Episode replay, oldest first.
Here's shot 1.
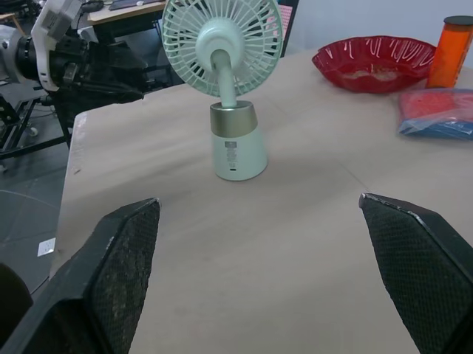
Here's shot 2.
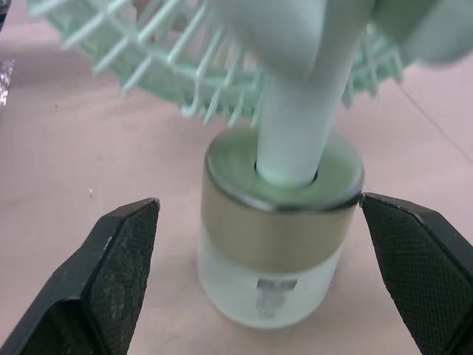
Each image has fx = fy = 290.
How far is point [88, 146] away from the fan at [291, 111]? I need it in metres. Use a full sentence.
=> Going straight from point [88, 146] to the fan at [291, 111] covers 0.203 metres.
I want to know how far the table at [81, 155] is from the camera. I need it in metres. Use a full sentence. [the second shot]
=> The z-distance from the camera to the table at [81, 155] is 0.222 metres.
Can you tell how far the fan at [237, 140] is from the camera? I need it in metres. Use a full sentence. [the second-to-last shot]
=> The distance between the lens and the fan at [237, 140] is 0.367 metres.
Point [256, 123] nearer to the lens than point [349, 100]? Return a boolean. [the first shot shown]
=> true
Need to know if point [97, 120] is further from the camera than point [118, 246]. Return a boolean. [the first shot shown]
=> true
